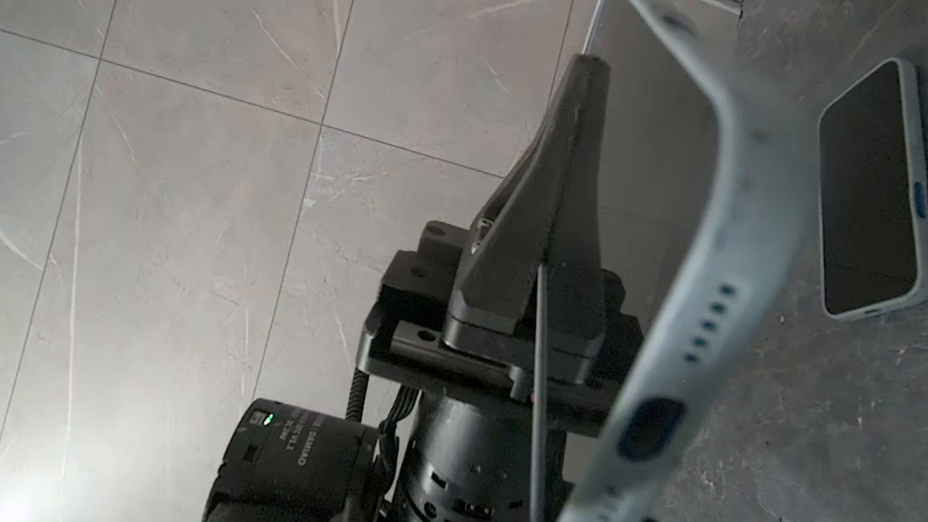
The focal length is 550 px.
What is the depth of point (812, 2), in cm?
47.5
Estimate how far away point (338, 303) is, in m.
0.642
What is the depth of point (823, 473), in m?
0.338
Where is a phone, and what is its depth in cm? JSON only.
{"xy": [876, 227], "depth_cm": 33.0}
